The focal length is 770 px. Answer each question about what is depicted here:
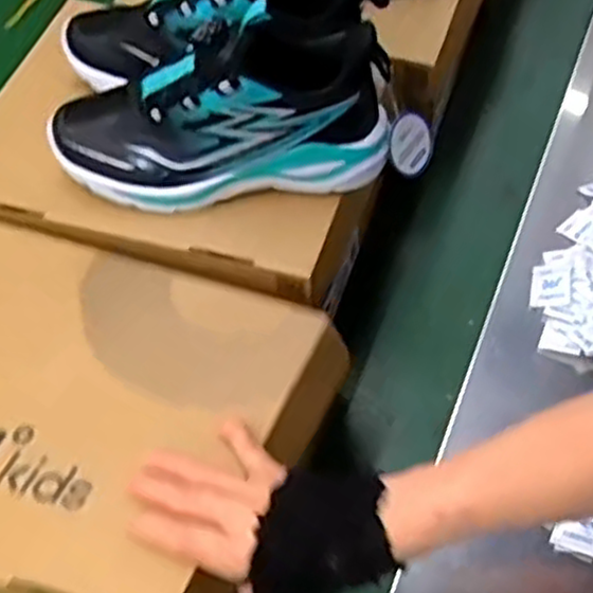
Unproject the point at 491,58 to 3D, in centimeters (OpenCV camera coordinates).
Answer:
(21.7, -25.8, 85.2)

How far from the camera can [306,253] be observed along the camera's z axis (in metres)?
0.60

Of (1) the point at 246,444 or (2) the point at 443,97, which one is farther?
(2) the point at 443,97

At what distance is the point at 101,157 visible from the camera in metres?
0.61

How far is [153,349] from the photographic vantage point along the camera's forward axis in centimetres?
55.2

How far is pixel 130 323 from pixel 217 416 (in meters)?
0.11

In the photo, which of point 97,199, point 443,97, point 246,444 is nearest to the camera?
point 246,444

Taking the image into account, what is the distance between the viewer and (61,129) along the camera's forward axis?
2.062 feet

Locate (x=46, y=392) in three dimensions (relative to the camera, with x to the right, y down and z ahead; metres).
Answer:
(-0.157, 0.065, 0.540)

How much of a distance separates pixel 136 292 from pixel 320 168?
161 millimetres

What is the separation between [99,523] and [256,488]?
91 millimetres

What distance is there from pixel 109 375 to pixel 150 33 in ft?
0.88

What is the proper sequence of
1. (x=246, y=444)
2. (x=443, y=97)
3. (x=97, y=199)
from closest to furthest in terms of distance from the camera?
(x=246, y=444) → (x=97, y=199) → (x=443, y=97)

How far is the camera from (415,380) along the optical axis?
25.71 inches

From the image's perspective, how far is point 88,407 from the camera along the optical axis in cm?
52.8

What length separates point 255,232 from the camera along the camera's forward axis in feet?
2.00

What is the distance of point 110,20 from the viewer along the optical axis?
2.187ft

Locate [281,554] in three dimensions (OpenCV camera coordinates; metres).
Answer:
(-0.007, 0.139, 0.412)

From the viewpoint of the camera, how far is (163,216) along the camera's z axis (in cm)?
62.6

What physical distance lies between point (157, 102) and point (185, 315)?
0.15m

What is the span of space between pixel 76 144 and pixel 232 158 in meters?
0.11

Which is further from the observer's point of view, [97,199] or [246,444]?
[97,199]
